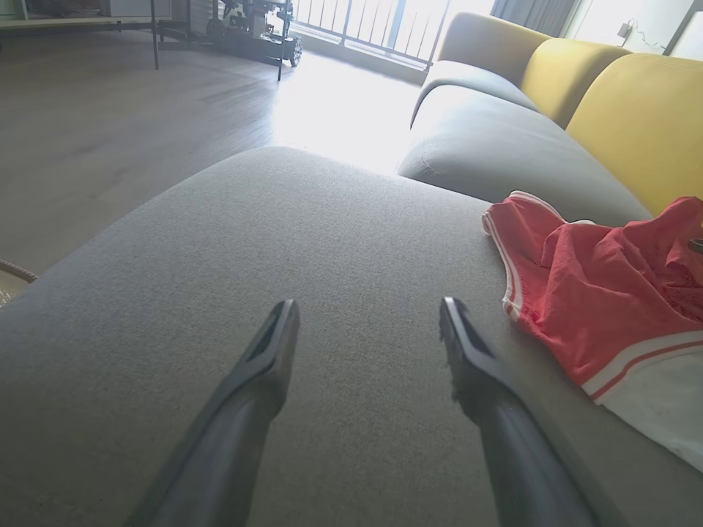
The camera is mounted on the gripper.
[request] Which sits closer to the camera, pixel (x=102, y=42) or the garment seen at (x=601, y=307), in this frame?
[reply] garment seen at (x=601, y=307)
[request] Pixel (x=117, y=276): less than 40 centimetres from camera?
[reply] yes
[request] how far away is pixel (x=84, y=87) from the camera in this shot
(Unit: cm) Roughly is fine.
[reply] 142
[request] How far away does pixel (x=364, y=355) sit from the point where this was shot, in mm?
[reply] 232
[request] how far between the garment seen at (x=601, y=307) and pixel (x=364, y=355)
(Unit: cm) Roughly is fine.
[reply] 19
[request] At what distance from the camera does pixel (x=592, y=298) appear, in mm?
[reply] 272
